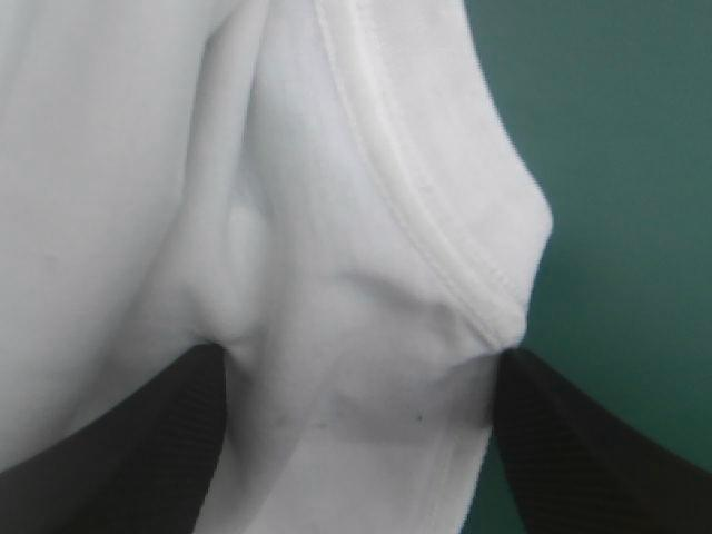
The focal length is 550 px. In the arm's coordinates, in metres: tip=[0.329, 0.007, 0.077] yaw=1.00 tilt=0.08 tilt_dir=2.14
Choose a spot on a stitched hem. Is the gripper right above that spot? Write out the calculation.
Stitched hem: at (445, 250)
Going straight down, the gripper lands at: (360, 385)
Offset right in the image ≈ 0.017 m
Offset up in the image ≈ 0.032 m
Image right, in the arm's axes = (cos(yaw), sin(yaw)) = (cos(1.00), sin(1.00)) = (0.540, 0.841)
Image up, in the arm's axes = (-sin(yaw), cos(yaw)) = (-0.841, 0.540)
Move = offset right × image right + offset up × image up = 0.017 × (0.540, 0.841) + 0.032 × (-0.841, 0.540) = (-0.018, 0.032) m
New position = tip + move = (0.329, 0.007) + (-0.018, 0.032) = (0.311, 0.039) m
Distance to move = √((-0.018)² + 0.032²) = 0.037 m
Lined up (within 0.02 m)? 0.037 ≥ 0.02, so no
